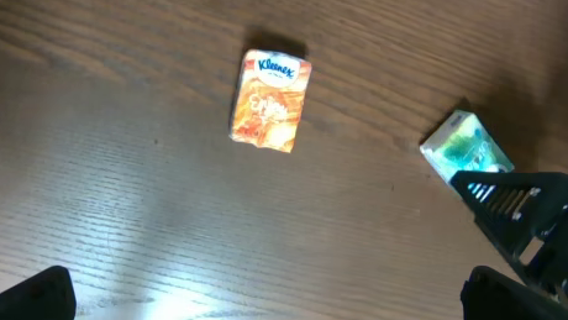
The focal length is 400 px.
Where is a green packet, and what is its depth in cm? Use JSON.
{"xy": [461, 147], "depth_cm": 35.4}
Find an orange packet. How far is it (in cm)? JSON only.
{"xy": [277, 73], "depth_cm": 31.1}
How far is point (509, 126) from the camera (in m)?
0.396
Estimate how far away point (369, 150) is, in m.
0.372
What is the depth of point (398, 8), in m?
0.353
